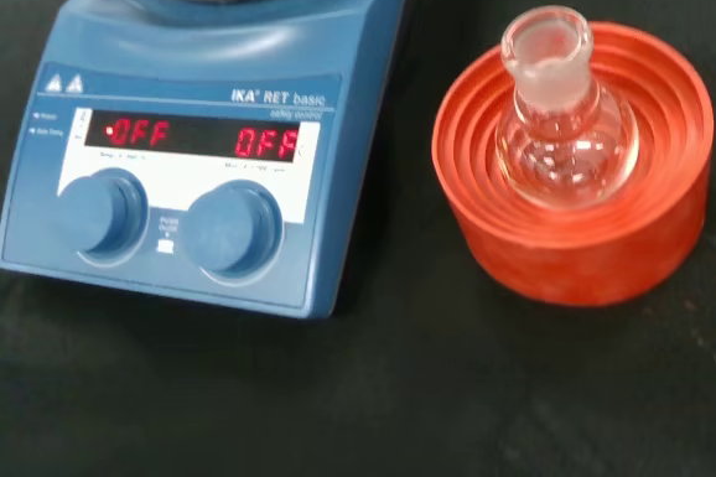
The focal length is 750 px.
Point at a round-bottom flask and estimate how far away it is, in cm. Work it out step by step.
Position in the image: (567, 130)
Edges: (506, 107), (631, 107)
Apparent size = 631 - 506 = 125 px
Real size ≈ 4.3 cm
Distance = focal length · real size / apparent size = 750 · 4.3 / 125 = 25.8 cm
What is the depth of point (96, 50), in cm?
33.5
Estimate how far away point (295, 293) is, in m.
0.277
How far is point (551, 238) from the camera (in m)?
0.243
